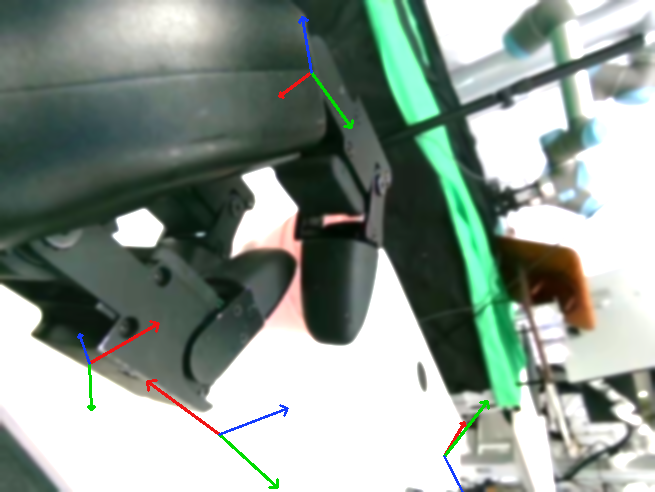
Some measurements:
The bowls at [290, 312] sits 31.7 centimetres from the camera.
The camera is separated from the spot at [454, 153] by 101.5 centimetres.
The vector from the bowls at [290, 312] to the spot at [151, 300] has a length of 23.6 centimetres.
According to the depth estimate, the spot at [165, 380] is 8.9 centimetres from the camera.
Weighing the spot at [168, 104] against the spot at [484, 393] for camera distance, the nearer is the spot at [168, 104].
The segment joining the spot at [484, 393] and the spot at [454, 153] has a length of 63.3 centimetres.
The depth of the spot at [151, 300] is 8.4 centimetres.
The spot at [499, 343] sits 99.9 centimetres from the camera.
